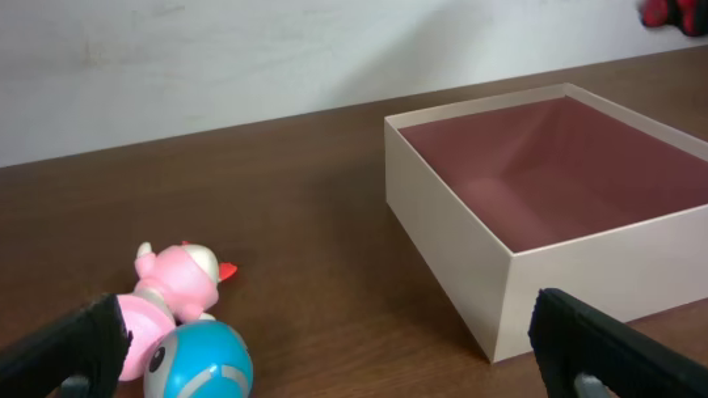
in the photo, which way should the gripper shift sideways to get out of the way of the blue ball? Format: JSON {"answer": "right"}
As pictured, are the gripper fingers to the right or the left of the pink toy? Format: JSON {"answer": "right"}
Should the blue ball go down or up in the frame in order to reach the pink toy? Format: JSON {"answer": "up"}
